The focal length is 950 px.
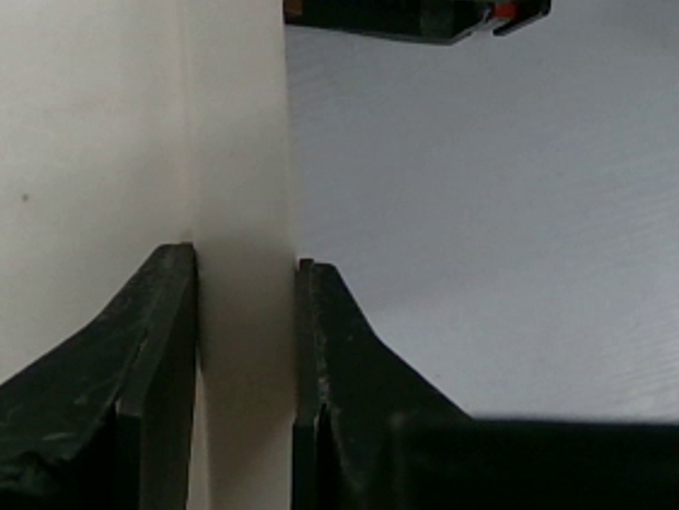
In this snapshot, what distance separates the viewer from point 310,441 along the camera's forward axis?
0.272 feet

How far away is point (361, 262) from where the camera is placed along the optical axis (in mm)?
400

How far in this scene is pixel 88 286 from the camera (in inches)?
5.95

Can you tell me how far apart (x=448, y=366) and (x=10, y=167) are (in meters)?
0.288

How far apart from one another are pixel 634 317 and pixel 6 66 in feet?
1.088

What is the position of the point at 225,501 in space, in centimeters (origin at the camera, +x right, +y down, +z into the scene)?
(-1.7, 3.7, 14.4)

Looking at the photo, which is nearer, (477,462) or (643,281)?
(477,462)

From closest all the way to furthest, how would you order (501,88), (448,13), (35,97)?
(35,97)
(448,13)
(501,88)

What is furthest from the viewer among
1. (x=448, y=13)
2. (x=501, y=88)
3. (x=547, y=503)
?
(x=501, y=88)

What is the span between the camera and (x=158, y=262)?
13.6 cm

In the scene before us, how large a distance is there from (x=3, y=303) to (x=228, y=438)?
4.3 centimetres

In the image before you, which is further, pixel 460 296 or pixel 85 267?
pixel 460 296

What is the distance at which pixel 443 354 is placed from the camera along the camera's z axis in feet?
1.348

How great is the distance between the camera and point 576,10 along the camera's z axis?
0.395 meters

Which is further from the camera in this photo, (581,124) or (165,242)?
(581,124)

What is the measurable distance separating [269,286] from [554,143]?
28.4 cm

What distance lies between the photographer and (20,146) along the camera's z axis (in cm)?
14.7

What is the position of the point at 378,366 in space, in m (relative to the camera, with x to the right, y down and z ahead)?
(0.004, 0.011, 0.099)

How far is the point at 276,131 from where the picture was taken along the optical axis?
0.142 metres

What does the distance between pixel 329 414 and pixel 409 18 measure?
0.959ft

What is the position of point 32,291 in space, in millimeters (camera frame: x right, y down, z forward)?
(-49, 6, 150)

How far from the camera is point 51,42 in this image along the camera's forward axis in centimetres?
14.6
